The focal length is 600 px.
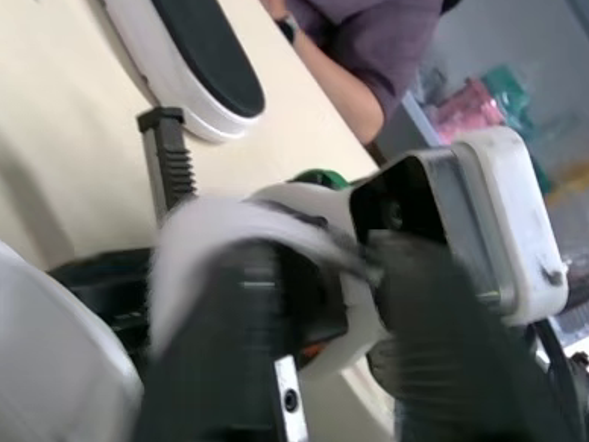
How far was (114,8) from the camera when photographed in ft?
0.96

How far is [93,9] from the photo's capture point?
28.9cm

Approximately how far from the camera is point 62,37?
0.26m

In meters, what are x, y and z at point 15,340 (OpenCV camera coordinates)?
(-0.048, 0.021, 0.100)

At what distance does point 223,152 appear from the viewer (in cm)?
33.2

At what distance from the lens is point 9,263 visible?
10.7 cm

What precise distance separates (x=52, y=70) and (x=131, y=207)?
6.5 centimetres

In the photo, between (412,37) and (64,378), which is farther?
(412,37)

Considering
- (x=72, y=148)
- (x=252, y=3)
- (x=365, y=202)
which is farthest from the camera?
(x=252, y=3)

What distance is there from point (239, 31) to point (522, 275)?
0.36m

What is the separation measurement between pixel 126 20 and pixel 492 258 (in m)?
0.23

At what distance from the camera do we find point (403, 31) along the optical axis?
3.079 ft

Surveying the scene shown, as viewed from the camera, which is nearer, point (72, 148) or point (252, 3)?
point (72, 148)

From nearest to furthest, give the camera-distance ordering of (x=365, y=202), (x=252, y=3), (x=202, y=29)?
(x=365, y=202) < (x=202, y=29) < (x=252, y=3)

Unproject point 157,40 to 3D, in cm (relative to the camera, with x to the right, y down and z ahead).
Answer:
(-6.8, -8.9, 29.0)

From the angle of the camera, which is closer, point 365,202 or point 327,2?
point 365,202

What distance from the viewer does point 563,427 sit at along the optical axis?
67mm

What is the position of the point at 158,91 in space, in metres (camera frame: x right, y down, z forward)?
(-0.068, -0.065, 0.296)

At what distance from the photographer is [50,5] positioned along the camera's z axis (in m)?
0.26

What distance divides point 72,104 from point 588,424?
27.3cm

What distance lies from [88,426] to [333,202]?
0.336 feet

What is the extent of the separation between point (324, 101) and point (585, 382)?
38.3 cm

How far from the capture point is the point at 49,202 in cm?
20.1
